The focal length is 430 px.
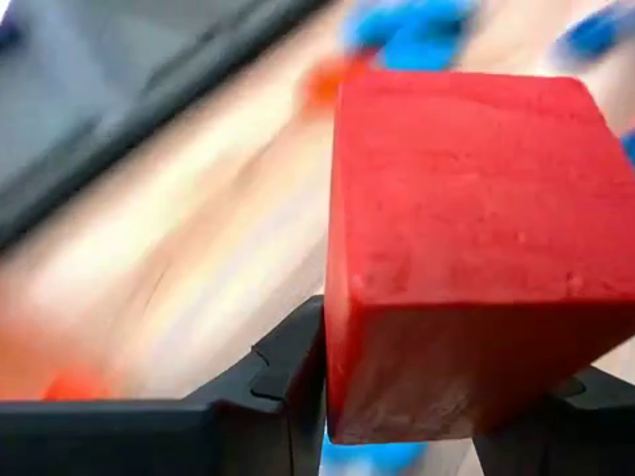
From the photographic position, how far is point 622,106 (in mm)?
360

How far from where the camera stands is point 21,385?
29.1cm

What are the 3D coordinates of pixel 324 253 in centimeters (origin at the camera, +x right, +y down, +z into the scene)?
(0.6, 1.1, 31.8)

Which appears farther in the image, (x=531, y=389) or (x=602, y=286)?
(x=531, y=389)

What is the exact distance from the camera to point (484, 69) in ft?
1.348

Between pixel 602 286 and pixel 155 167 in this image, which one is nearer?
pixel 602 286

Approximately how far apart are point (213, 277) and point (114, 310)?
0.073 m

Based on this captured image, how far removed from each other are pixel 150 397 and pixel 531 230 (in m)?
0.286

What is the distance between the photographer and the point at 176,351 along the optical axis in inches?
11.49

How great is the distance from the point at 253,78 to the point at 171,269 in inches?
8.92

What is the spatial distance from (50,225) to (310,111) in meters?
0.244

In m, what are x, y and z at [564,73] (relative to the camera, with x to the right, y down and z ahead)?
(0.237, -0.158, 0.393)

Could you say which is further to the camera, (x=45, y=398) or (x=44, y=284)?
(x=44, y=284)

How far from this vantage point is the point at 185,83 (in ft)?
1.401

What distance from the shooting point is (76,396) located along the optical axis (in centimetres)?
28.1

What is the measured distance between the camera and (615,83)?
1.235 ft

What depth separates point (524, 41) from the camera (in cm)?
42.8

